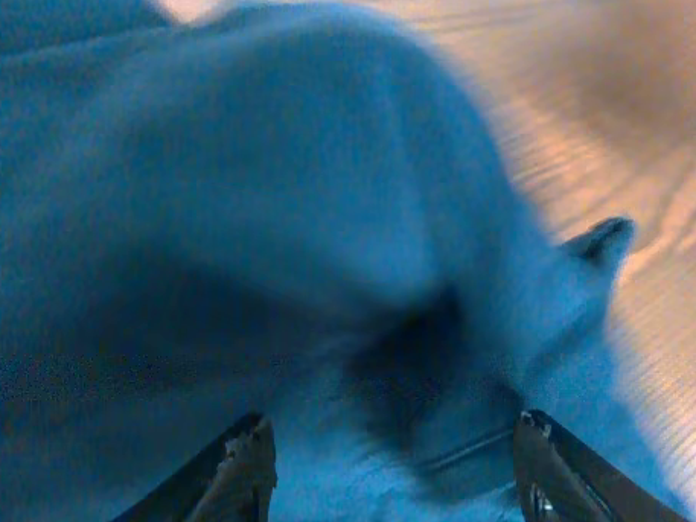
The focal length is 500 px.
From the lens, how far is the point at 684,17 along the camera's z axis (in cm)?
39.4

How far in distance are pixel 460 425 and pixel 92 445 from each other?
0.499 ft

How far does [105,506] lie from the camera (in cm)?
18.8

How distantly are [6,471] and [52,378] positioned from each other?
33 mm

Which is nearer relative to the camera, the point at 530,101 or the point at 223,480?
the point at 223,480

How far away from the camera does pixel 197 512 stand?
0.204 ft

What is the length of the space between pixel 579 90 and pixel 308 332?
0.253 metres

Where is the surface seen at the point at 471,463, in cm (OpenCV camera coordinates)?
(5.7, 9.3, 22.1)

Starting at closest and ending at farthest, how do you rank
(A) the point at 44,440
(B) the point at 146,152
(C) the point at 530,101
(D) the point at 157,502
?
(D) the point at 157,502 < (A) the point at 44,440 < (B) the point at 146,152 < (C) the point at 530,101

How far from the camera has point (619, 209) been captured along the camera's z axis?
0.300 meters

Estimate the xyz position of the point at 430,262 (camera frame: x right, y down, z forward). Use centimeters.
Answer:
(4.1, 0.1, 24.2)

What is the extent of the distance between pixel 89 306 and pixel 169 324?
3.0cm

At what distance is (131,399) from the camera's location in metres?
0.203

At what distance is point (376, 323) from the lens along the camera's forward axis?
234 millimetres

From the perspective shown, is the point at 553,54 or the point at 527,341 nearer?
the point at 527,341

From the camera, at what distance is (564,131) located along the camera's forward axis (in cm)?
31.0

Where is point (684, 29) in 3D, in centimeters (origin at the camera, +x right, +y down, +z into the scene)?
(28.3, -19.5, 38.8)

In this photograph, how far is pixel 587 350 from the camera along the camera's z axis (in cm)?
25.5

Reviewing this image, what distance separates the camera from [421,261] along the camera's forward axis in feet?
0.789

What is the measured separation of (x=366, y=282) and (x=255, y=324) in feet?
0.175

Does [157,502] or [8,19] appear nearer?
[157,502]

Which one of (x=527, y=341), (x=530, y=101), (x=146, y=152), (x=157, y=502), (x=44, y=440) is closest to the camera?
(x=157, y=502)

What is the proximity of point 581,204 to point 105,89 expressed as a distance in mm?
261
